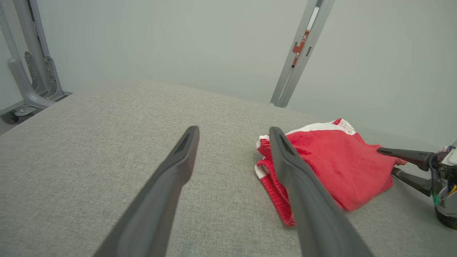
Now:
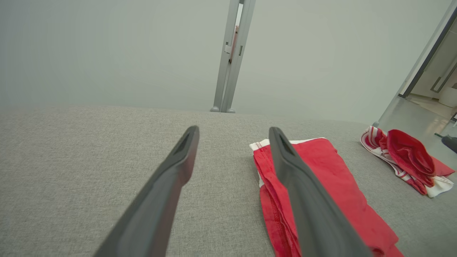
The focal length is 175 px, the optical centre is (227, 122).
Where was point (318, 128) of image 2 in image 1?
[385, 139]
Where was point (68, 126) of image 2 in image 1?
[169, 100]
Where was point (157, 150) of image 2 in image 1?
[239, 130]
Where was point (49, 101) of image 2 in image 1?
[135, 79]
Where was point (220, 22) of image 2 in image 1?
[293, 22]
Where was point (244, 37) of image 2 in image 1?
[314, 38]
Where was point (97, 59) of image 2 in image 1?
[179, 48]
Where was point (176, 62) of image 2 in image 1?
[244, 57]
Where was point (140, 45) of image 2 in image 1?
[216, 39]
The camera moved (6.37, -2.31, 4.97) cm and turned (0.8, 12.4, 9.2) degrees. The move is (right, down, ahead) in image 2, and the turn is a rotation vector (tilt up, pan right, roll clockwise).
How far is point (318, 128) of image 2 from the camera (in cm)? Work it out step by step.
Match in image 1: (385, 139)
Lens distortion: too large to triangulate
Estimated depth ≈ 46.8 cm
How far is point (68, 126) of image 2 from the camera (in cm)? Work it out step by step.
Match in image 1: (169, 100)
Lens distortion: too large to triangulate
Estimated depth ≈ 28.6 cm
